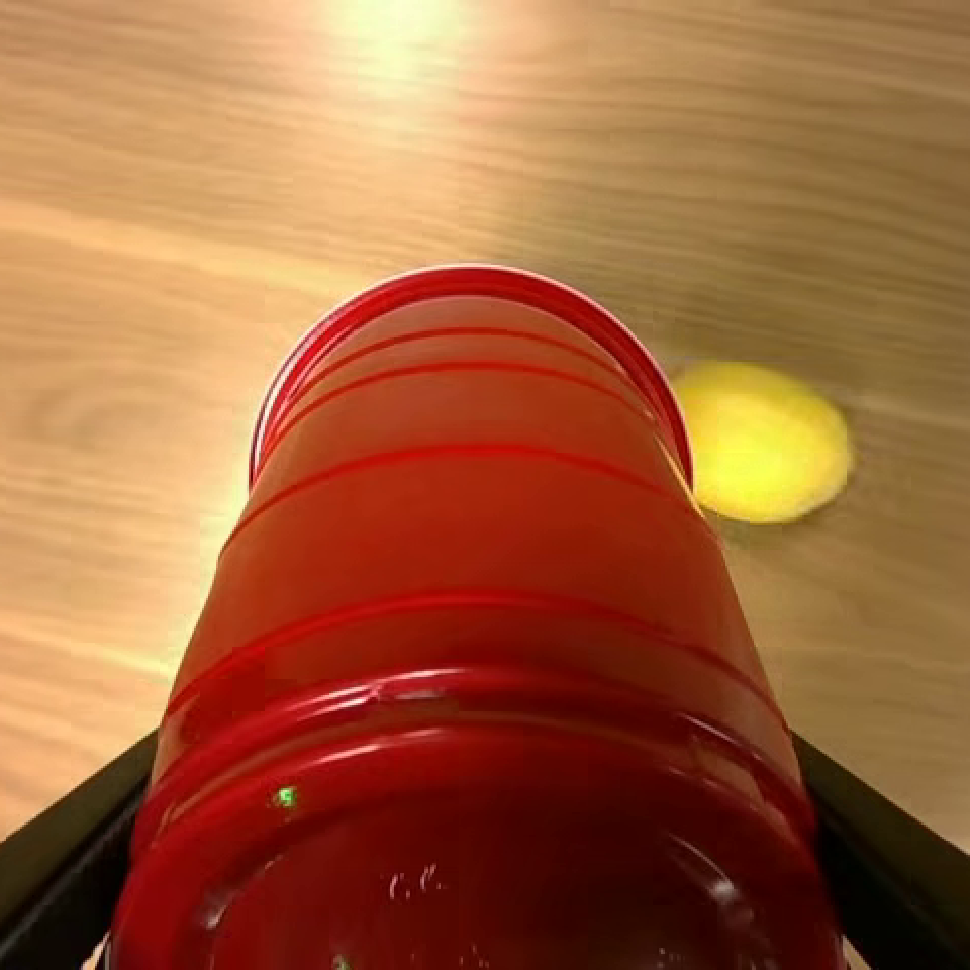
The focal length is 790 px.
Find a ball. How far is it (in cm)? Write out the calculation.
Position in the image: (762, 443)
Edges: (752, 365), (785, 523)
Span in pixels = √((785 − 752)² + (523 − 365)²) = 161 px
Physical span ≈ 5.4 cm
Depth = focal length × physical span / span in pixels = 790 × 5.4 / 161 = 26.5 cm
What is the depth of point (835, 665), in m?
0.299
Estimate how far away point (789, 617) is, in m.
0.297
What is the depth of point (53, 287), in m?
0.295
